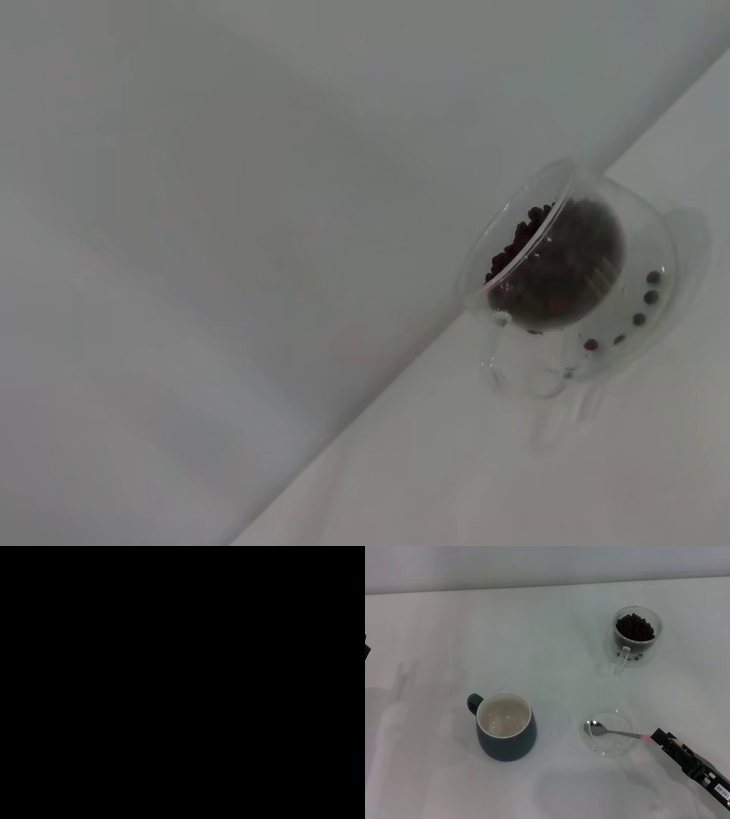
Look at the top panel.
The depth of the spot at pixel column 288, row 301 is 66.8 cm.
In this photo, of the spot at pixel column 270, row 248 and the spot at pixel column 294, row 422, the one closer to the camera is the spot at pixel column 270, row 248.
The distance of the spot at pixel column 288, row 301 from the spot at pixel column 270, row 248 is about 5.8 cm.
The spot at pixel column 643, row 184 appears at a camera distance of 44.9 cm.
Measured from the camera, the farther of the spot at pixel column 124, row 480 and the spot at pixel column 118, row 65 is the spot at pixel column 124, row 480.
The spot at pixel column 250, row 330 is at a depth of 69.3 cm.
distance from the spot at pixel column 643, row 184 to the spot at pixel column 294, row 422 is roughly 44.6 cm
